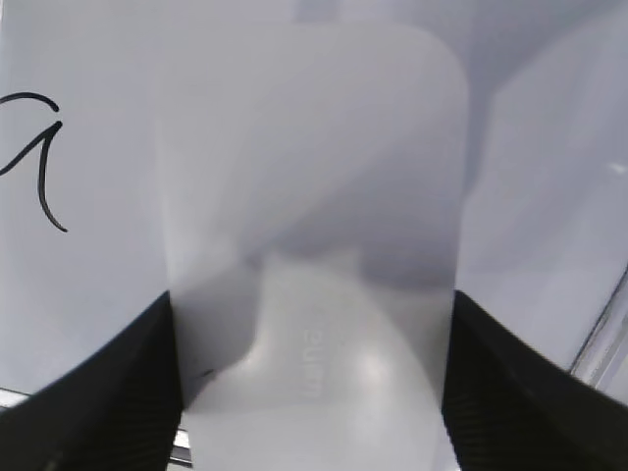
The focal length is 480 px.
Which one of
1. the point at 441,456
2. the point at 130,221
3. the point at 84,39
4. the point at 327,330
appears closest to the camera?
the point at 327,330

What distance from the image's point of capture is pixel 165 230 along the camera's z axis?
208 mm

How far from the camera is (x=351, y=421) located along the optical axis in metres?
0.112

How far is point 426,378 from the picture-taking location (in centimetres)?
10.9

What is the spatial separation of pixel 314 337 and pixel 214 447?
39 mm

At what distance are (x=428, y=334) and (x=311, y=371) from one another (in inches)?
1.06

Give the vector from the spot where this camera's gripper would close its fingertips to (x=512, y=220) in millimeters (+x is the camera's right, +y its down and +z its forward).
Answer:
(84, -24, 83)

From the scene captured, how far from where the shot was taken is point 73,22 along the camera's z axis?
18.1 centimetres

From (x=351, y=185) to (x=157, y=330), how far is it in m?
0.047

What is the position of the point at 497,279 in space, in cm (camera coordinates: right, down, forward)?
(8.0, 2.7, 21.4)

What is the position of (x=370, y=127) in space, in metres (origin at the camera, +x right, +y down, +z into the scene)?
(0.010, -0.017, 0.091)

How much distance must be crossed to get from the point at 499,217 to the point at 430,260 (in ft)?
0.389

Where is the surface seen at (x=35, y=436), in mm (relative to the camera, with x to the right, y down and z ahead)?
(-37, 29, 63)

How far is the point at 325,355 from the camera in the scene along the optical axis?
0.105m

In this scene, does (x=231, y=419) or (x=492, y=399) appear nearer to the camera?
(x=492, y=399)

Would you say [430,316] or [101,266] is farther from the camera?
[101,266]

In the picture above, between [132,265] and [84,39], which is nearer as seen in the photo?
[84,39]

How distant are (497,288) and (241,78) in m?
0.168

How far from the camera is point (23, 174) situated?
0.199 m

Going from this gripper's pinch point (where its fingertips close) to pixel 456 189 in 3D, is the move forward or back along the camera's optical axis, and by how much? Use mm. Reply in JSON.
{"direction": "forward", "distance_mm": 78}

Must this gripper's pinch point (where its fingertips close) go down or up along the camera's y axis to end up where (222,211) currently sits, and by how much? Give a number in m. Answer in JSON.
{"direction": "up", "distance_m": 0.027}

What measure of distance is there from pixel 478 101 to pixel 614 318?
0.385 ft

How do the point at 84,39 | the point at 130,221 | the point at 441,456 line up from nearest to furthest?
the point at 84,39 < the point at 130,221 < the point at 441,456

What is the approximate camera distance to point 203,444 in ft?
0.377

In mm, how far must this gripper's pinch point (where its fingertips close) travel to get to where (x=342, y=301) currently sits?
23

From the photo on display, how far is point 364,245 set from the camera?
0.319ft

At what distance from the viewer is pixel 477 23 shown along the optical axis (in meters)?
0.179
